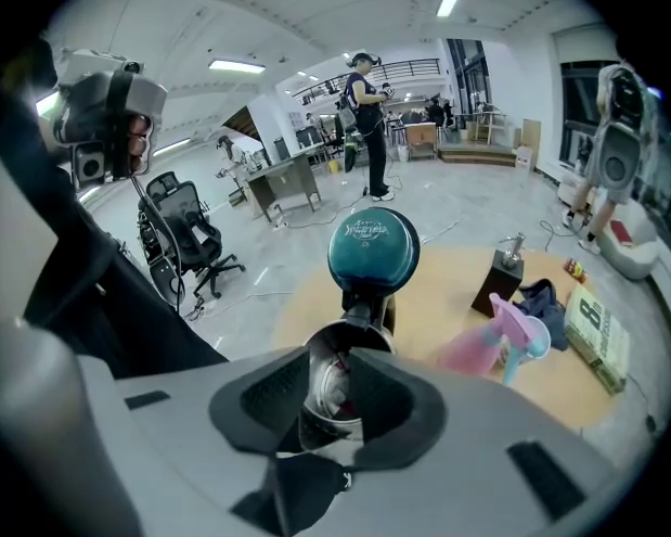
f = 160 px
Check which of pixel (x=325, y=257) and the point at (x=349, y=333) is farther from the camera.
Pixel (x=325, y=257).

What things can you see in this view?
I can see a rounded teal object, a black pump bottle, pink and light blue plastic items, a dark cloth, a green and white item marked with an 8, a chair, desks and people.

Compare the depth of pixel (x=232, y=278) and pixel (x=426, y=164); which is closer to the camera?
Pixel (x=232, y=278).

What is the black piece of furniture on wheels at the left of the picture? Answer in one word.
Chair

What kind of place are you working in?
I am in a large, bright indoor room with white walls and a pale, shiny floor, like an office or workshop.

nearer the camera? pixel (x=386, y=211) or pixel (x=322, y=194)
Pixel (x=386, y=211).

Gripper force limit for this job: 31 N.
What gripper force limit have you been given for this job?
The gripper force limit for this job is 31 N.

